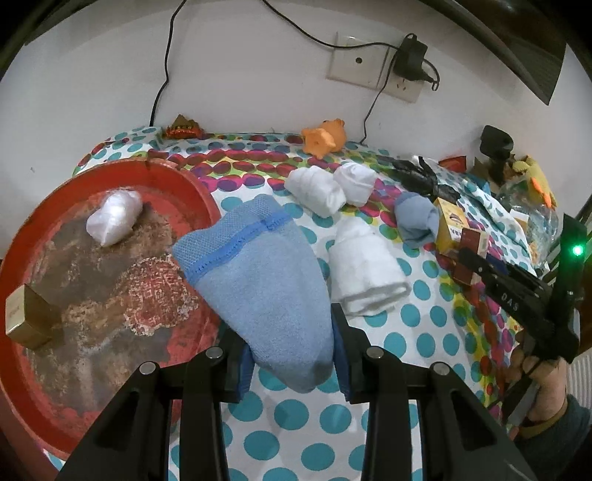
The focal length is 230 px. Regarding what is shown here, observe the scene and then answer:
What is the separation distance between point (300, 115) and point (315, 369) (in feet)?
1.22

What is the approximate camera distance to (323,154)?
12.29 inches

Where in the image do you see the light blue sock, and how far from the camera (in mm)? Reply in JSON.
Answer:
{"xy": [258, 278], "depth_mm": 91}

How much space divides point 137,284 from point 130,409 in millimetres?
152

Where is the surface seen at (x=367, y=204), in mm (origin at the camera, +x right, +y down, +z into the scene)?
(93, -60, 278)

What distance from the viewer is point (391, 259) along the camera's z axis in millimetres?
169

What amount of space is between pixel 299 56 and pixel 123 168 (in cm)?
29.3

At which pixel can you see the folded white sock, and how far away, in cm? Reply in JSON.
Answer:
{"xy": [365, 271], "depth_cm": 16.3}

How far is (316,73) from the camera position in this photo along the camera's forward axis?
0.900 feet

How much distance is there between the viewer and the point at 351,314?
0.597 feet

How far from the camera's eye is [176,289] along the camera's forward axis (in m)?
0.17

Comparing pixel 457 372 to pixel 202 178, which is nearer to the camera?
pixel 457 372

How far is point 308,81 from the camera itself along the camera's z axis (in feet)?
0.93

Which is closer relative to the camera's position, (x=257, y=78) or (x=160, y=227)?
(x=160, y=227)

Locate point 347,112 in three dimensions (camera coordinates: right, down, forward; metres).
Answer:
(0.091, -0.238, 0.334)

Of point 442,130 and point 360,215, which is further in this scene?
point 442,130

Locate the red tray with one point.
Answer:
(30,370)

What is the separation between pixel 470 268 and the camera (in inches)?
7.54

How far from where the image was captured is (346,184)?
0.23 metres

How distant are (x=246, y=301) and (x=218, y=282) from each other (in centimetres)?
1.4
